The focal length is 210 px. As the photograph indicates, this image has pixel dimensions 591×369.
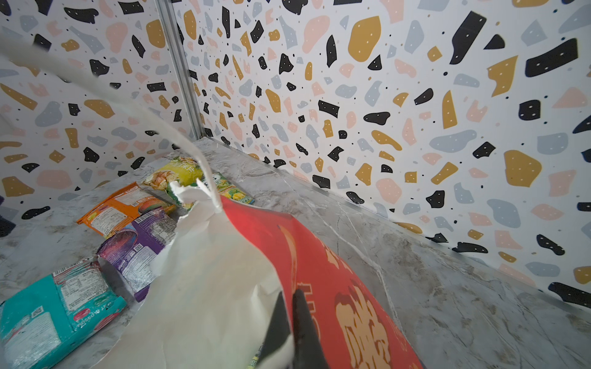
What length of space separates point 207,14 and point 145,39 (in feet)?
0.67

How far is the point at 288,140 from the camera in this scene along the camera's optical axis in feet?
1.91

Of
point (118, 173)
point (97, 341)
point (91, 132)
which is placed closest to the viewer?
point (97, 341)

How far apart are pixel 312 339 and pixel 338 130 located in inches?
17.93

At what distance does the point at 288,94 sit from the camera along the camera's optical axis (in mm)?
509

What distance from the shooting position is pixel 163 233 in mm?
401

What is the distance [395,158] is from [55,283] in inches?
25.57

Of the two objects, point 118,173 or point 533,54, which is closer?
point 533,54

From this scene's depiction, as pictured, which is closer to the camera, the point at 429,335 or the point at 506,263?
the point at 429,335

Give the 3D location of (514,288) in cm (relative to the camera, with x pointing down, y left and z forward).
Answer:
(17.4, -39.8, 36.7)

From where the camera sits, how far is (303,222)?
47.7cm

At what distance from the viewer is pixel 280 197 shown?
0.54 m

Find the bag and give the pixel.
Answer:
(319, 255)

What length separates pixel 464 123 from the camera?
1.113ft

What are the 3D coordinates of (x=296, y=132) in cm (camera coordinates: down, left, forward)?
(-12.7, -1.6, 55.1)

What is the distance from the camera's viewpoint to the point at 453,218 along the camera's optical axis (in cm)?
42.1

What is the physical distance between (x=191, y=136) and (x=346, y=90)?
2.025 ft

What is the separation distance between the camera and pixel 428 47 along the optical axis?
1.057 ft
